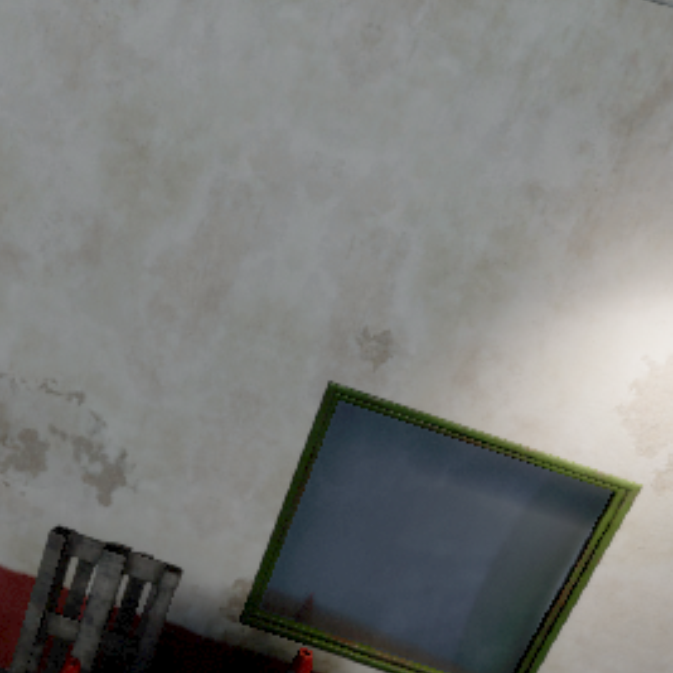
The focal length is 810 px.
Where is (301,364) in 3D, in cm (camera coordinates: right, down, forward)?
(-21, 16, 434)

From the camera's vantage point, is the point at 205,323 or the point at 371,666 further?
the point at 371,666

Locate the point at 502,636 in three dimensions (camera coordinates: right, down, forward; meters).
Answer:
(0.97, 1.78, 4.75)

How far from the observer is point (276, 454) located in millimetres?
4444

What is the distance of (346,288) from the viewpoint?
427 cm

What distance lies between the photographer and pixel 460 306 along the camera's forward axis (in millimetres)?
4300

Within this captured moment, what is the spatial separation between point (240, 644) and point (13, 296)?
96.2 inches

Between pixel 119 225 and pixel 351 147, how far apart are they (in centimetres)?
122

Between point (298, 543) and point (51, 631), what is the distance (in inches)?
63.1

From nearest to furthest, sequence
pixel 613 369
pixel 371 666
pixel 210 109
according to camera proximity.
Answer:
pixel 210 109
pixel 613 369
pixel 371 666

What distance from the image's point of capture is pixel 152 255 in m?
4.21

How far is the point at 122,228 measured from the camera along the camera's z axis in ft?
13.7

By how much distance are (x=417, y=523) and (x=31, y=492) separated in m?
2.25

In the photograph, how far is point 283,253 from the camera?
13.9 feet

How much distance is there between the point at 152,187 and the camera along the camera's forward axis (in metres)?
4.15

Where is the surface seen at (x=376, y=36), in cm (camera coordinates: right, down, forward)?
(14, -134, 404)

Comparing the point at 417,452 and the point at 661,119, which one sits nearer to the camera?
the point at 661,119

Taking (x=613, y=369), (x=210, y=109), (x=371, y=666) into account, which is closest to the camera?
(x=210, y=109)

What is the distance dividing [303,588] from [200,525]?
74 centimetres

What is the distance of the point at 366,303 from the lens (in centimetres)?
429

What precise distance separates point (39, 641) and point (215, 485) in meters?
1.50

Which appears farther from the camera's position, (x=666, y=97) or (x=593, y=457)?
(x=593, y=457)

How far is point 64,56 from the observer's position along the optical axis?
402 centimetres
